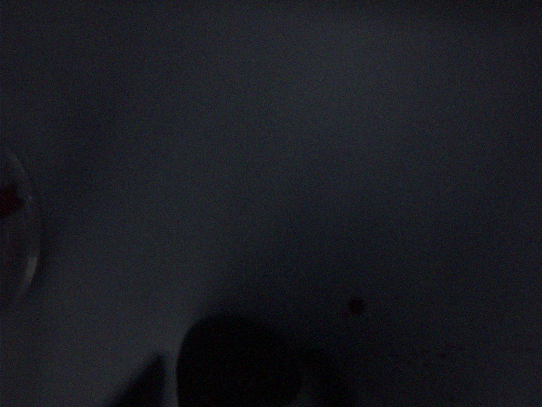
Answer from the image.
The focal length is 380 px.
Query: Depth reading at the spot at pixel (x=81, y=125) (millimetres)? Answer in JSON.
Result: {"value_mm": 120}
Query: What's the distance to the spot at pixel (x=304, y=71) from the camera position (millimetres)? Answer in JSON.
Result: {"value_mm": 105}
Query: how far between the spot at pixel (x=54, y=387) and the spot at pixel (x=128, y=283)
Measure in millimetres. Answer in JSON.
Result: {"value_mm": 46}
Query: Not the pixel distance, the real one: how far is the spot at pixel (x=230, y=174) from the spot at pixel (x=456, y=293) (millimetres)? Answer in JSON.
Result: {"value_mm": 69}
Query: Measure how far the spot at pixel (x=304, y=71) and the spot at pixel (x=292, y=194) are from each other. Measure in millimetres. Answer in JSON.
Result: {"value_mm": 34}
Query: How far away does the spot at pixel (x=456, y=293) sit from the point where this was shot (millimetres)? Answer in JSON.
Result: {"value_mm": 100}
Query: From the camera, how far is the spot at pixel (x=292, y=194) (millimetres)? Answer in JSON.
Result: {"value_mm": 108}
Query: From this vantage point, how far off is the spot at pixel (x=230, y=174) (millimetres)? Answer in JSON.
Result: {"value_mm": 111}
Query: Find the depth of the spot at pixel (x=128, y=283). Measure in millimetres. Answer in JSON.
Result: {"value_mm": 120}
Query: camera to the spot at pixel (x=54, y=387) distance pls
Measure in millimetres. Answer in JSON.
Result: {"value_mm": 128}
